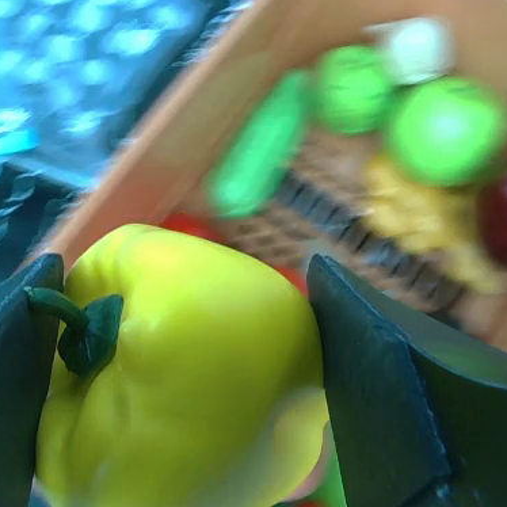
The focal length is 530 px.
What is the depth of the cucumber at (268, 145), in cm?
42.9
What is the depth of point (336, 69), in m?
0.40
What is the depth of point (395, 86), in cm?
39.8
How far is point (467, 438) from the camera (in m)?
0.06
